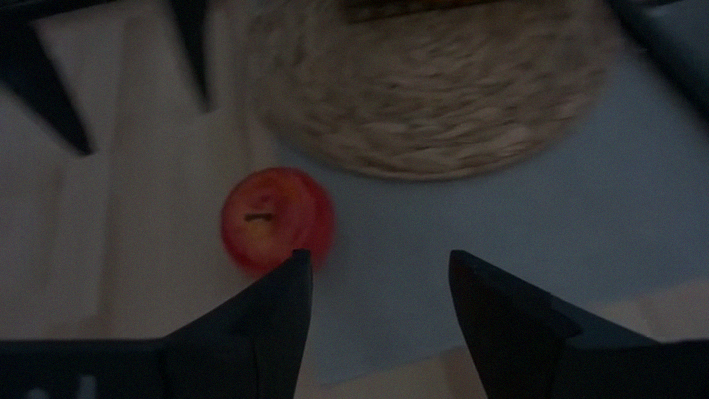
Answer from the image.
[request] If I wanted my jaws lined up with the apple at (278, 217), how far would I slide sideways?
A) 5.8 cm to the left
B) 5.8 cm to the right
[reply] A
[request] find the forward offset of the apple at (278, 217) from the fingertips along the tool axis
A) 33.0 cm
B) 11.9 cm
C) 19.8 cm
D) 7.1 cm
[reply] B
